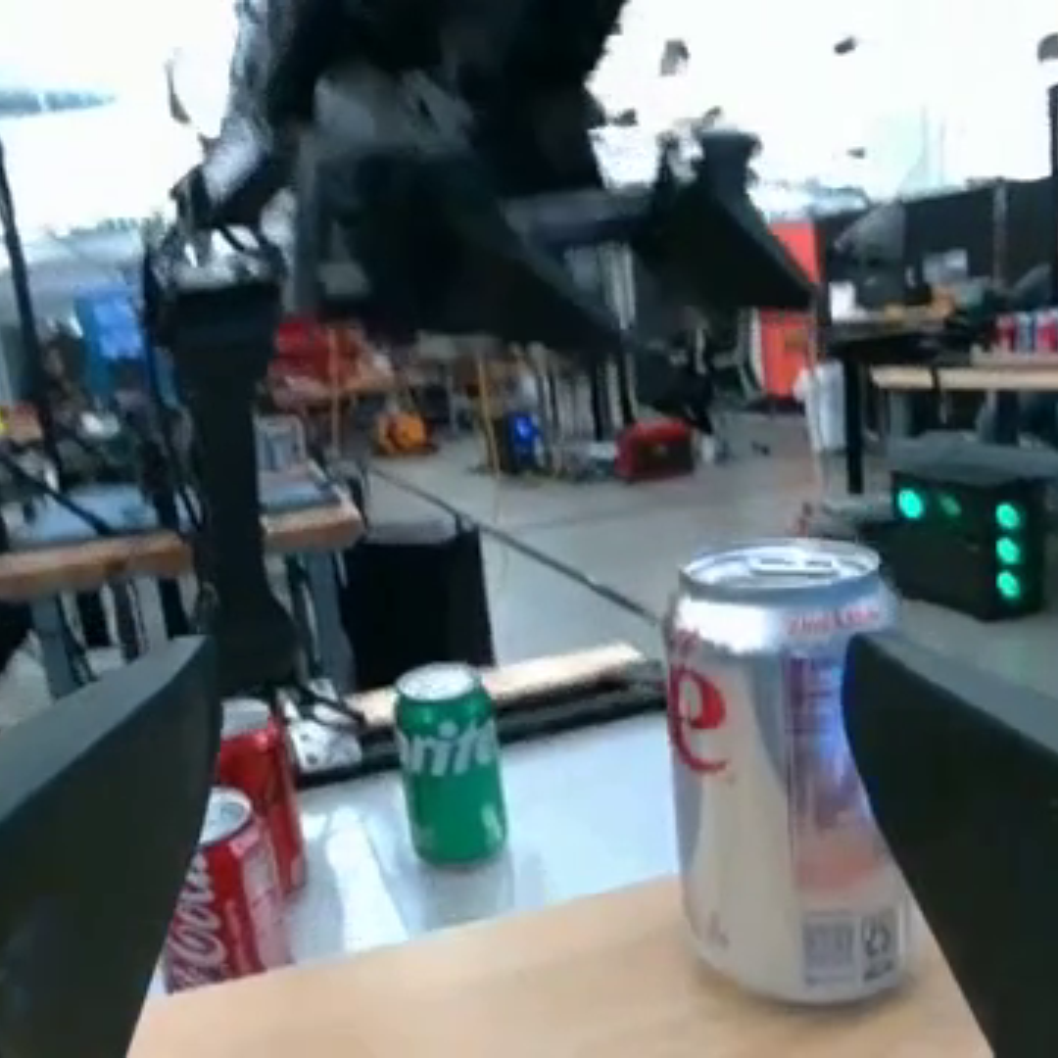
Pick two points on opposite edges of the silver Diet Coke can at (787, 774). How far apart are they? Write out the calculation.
True size ≈ 12.8 cm
Endpoints: (775, 541), (800, 999)
Size in pixels = sqrt((800 - 775)^2 + (999 - 541)^2) = 459 px
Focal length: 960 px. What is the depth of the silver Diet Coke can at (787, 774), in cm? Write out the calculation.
Depth = focal length * true size / size in pixels = 960 * 12.8 / 459 = 26.8 cm
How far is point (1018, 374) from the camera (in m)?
3.312
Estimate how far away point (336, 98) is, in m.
0.393
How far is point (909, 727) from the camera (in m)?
0.095
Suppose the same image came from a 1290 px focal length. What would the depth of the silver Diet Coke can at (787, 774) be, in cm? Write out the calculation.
Depth = focal length * true size / size in pixels = 1290 * 12.8 / 459 = 36.0 cm
